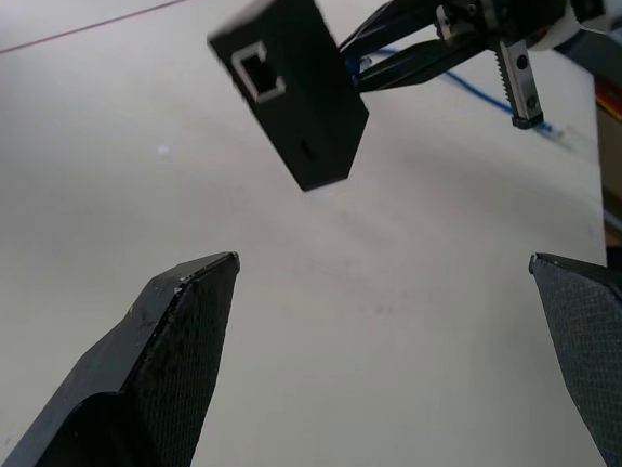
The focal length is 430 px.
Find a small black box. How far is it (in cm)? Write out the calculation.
Pixel: (277, 50)
Edges: (253, 4), (340, 179)
Size in the image = √((340 - 253)² + (179 - 4)²) = 195 px
Real size ≈ 6.1 cm
Distance = focal length × real size / size in the image = 430 × 6.1 / 195 = 13.5 cm
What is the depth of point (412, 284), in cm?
23.9
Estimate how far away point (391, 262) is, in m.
0.243
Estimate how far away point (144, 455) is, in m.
0.060
